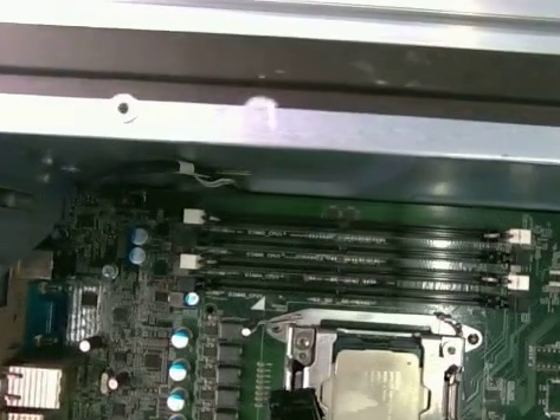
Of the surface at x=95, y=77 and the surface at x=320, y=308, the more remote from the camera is the surface at x=320, y=308.
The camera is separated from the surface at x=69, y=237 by twenty-two centimetres.
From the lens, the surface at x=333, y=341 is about twenty-two centimetres away.
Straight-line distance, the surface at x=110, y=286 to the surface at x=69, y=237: three centimetres.
